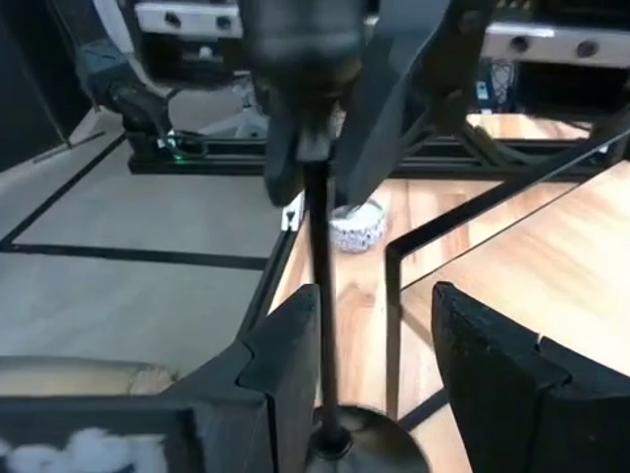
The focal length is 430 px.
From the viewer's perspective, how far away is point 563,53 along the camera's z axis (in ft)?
0.431

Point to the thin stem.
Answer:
(327, 291)

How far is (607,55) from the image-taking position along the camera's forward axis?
0.129m

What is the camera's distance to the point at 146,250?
72.06 inches

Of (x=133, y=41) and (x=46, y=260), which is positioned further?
(x=46, y=260)

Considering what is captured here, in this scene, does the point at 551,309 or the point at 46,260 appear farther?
the point at 46,260

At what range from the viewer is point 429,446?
11.41 inches

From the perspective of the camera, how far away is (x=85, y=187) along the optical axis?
7.508ft

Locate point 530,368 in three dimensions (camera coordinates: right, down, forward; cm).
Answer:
(3.3, 2.0, 6.4)

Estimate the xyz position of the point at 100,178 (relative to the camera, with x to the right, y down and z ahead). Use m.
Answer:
(-1.132, -0.311, 2.344)

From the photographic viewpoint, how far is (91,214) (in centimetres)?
208.5

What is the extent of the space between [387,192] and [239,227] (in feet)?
4.609

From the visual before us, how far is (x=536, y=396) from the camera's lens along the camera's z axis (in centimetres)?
6.0

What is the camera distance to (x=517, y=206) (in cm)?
47.0

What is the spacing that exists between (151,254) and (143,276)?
0.130m

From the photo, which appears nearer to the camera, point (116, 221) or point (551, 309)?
point (551, 309)

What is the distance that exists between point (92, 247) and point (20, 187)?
84.1cm
